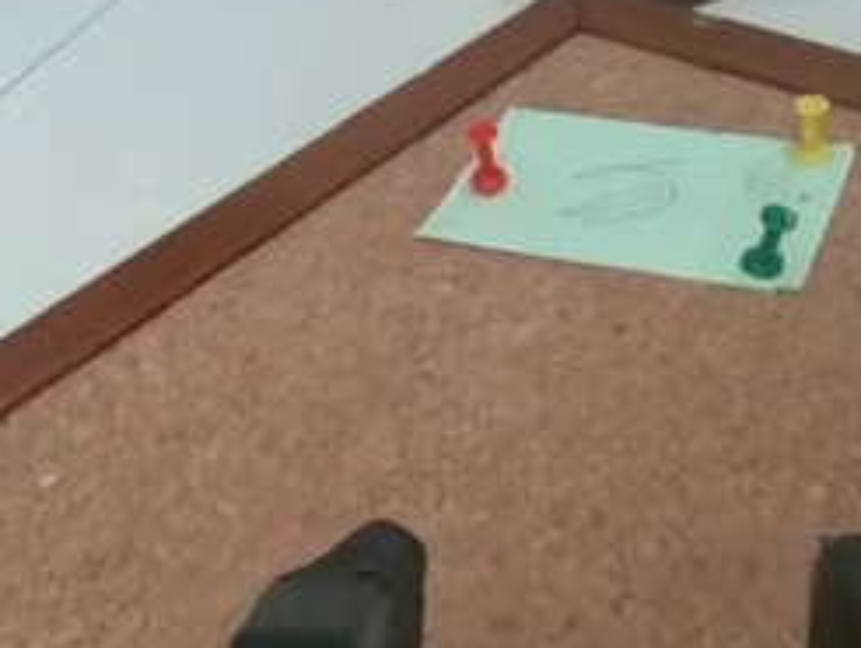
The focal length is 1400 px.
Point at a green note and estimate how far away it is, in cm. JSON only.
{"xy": [635, 197], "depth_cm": 27.4}
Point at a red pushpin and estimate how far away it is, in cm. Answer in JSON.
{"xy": [484, 159], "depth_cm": 27.8}
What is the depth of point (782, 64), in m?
0.304
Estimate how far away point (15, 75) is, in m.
0.385
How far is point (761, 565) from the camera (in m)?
0.200
